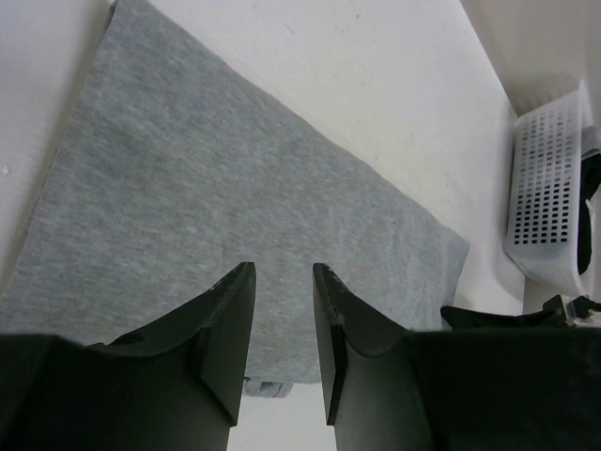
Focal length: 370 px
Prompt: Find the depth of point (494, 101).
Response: 600mm

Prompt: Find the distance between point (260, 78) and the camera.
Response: 249mm

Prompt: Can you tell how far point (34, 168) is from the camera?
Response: 158mm

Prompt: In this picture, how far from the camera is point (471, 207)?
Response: 520mm

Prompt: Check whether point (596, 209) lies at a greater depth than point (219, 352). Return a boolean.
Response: True

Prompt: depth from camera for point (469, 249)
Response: 512mm

